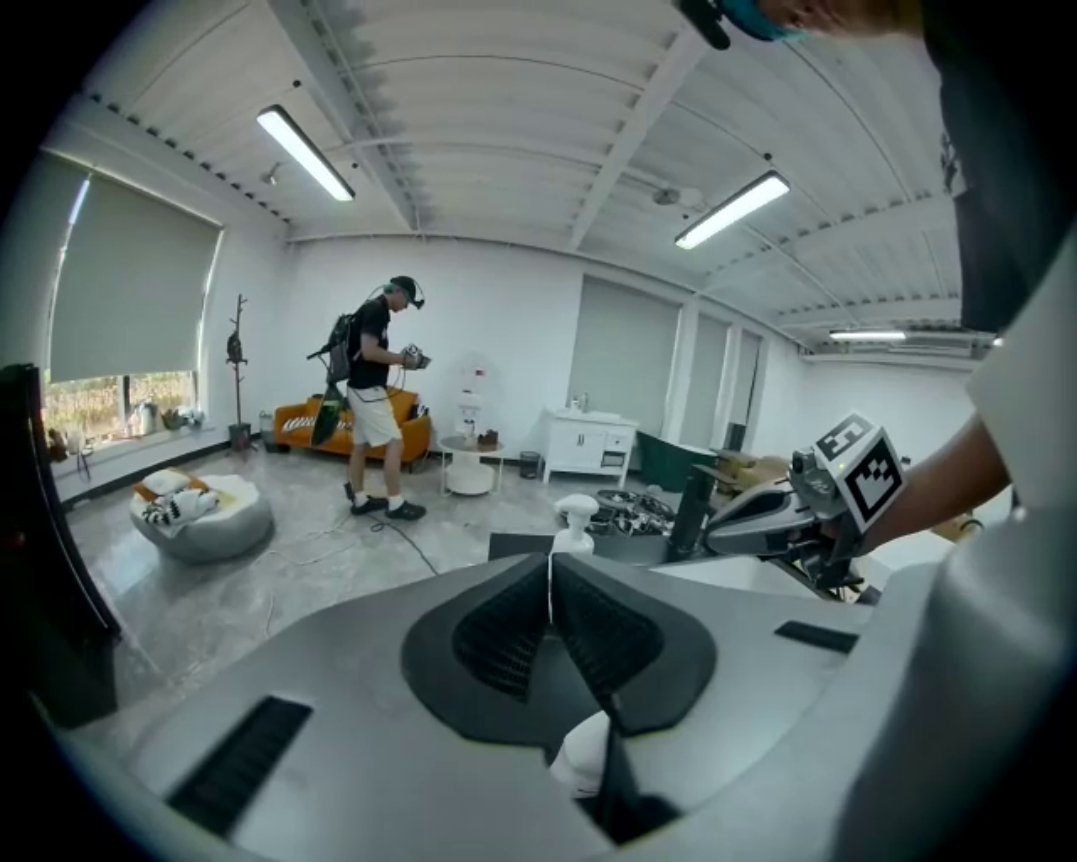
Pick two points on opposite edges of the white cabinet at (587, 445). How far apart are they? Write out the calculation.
Actual span ≈ 72.2 cm
Endpoints: (587, 473), (589, 410)
Apparent span = √((589 − 587)² + (473 − 410)²) = 63 px
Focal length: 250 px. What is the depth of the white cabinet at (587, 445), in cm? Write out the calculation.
Distance = focal length × actual span / apparent span = 250 × 72.2 / 63 = 286.5 cm
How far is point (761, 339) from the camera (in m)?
3.61
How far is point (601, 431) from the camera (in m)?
2.85
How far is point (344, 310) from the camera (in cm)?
253.5
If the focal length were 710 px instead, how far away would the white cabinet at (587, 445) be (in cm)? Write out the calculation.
Distance = focal length × actual span / apparent span = 710 × 72.2 / 63 = 813.7 cm
